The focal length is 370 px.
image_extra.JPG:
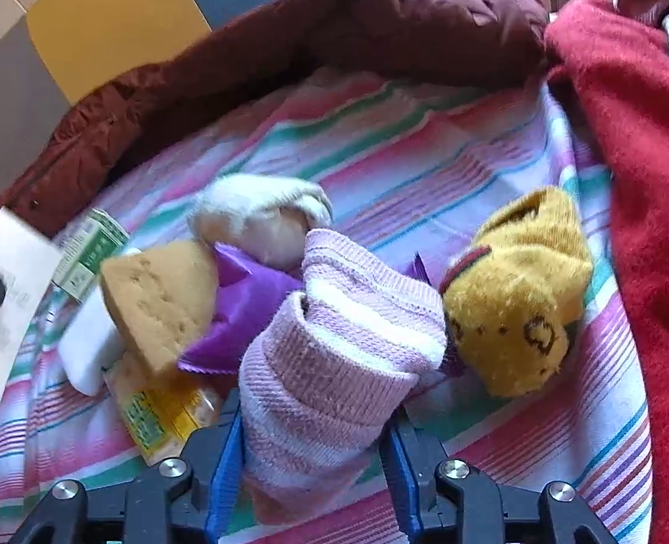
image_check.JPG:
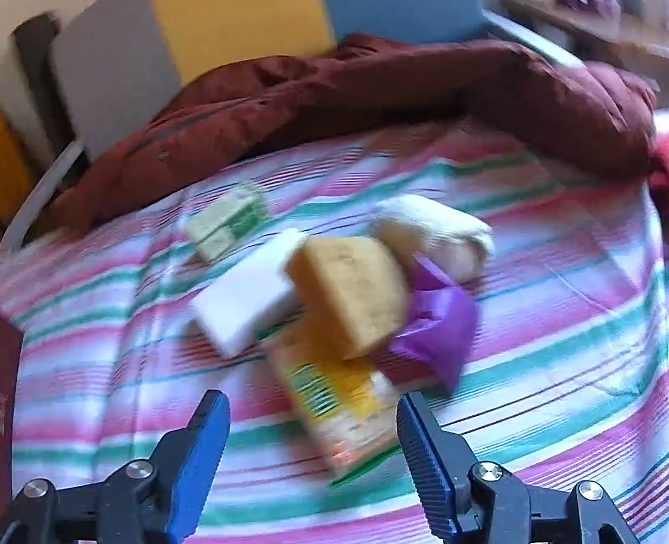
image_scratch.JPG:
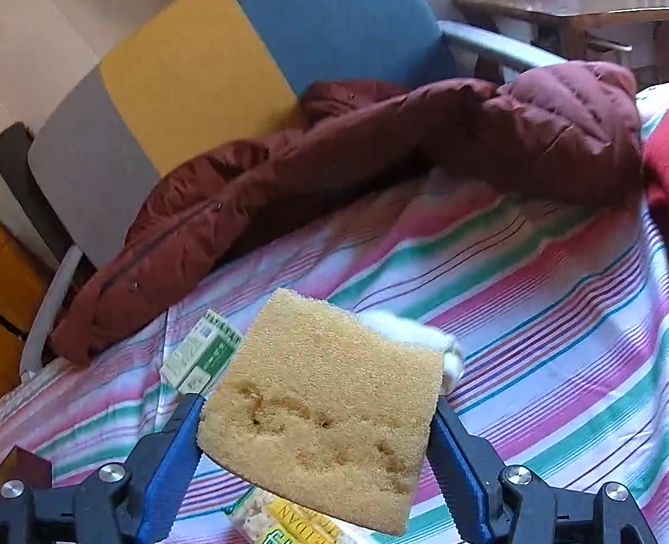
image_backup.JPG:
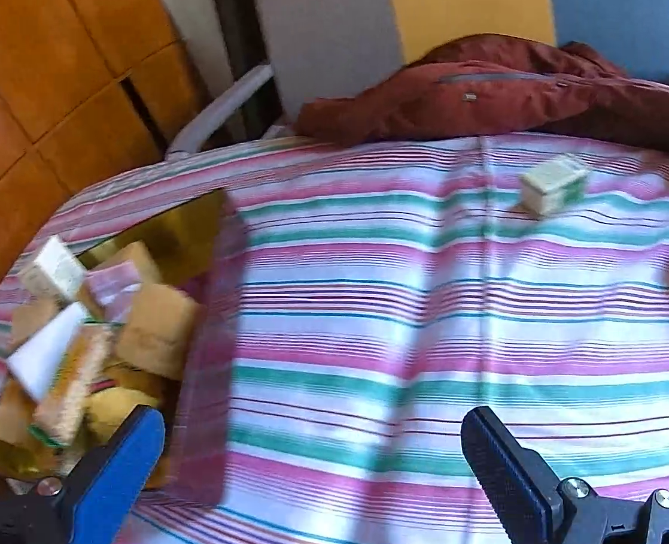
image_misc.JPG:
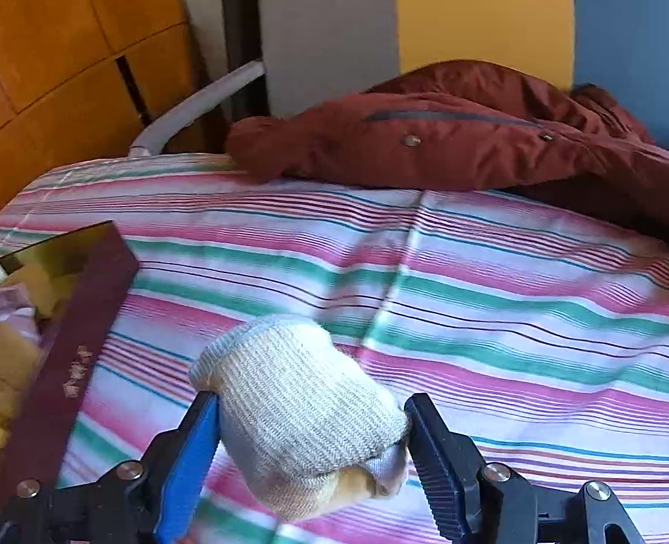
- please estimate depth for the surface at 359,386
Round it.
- 4 inches
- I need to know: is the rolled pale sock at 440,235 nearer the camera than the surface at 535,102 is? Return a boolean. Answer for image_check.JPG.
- true
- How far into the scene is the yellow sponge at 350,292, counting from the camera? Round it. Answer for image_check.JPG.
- 7 inches
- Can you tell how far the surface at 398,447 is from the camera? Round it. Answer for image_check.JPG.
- 7 inches
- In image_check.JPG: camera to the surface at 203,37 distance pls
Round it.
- 28 inches
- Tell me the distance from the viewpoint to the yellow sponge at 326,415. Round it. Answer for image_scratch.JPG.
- 4 inches
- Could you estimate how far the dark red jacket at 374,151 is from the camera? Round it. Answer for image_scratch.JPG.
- 12 inches
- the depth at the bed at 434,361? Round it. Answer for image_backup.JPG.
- 9 inches
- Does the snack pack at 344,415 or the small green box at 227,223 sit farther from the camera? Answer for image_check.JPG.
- the small green box
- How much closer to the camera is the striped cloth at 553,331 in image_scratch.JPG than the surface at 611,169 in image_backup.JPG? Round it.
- 3 inches
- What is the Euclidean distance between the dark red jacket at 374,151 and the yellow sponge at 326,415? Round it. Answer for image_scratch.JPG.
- 10 inches
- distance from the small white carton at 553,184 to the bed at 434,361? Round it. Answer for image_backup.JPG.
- 7 inches
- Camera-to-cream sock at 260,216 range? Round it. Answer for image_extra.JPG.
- 7 inches
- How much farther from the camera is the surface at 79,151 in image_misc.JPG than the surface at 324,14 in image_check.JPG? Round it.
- 8 inches
